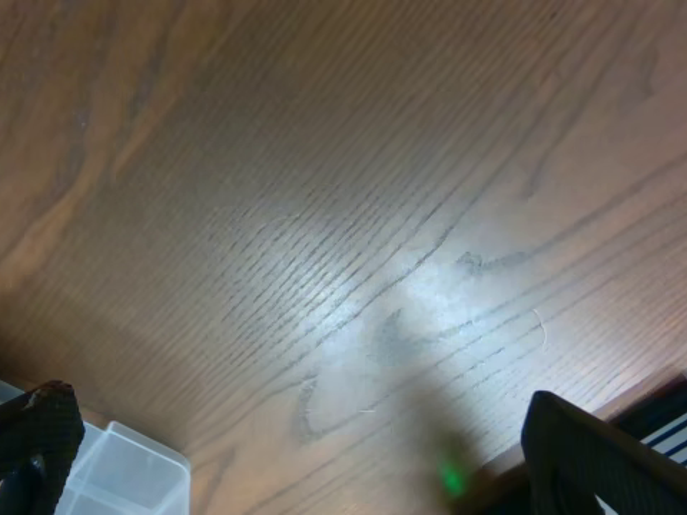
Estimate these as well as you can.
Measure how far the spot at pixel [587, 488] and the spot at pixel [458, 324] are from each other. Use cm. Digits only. 22.9
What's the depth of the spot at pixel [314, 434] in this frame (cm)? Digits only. 33.2
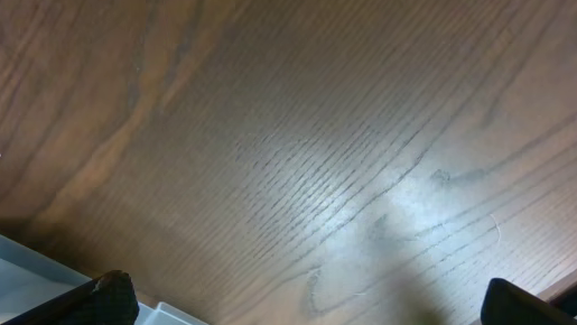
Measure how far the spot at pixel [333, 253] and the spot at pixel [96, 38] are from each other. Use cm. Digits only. 22.9
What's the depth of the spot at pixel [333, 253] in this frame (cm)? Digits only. 30.1
